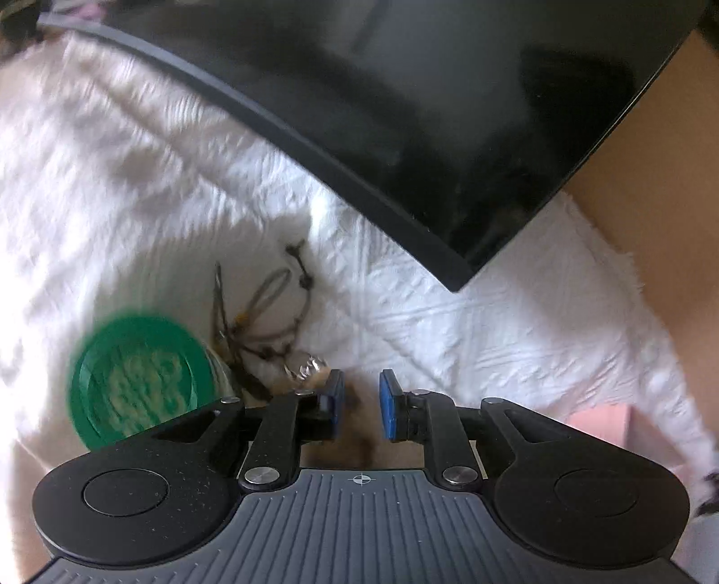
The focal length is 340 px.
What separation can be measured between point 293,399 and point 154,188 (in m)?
0.180

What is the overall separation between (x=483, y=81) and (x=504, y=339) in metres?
0.190

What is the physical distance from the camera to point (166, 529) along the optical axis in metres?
0.037

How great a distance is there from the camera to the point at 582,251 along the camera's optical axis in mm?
251

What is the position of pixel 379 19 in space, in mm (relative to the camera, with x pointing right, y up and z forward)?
(7, 135, 121)

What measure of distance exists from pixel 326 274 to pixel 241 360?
3.29 inches

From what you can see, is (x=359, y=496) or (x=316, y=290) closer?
(x=359, y=496)

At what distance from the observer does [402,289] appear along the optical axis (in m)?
0.239

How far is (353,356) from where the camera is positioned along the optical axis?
231 millimetres

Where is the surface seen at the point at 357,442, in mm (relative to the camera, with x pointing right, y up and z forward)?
(-5, -103, 223)

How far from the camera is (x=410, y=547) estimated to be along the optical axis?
0.040 m

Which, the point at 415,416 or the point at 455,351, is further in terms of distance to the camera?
the point at 455,351

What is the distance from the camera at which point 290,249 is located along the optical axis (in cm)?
23.3

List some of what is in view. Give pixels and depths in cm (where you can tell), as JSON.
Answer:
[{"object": "green-lidded jar", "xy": [135, 381]}, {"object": "clear bead", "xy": [309, 367]}, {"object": "black screen", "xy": [405, 112], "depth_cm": 15.1}]

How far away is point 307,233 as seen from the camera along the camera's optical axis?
0.235 m

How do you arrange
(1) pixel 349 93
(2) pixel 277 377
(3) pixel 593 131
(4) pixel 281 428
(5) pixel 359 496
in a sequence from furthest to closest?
(2) pixel 277 377, (1) pixel 349 93, (3) pixel 593 131, (4) pixel 281 428, (5) pixel 359 496

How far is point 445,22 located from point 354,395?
9.02 inches

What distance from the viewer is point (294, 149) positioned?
0.177 meters
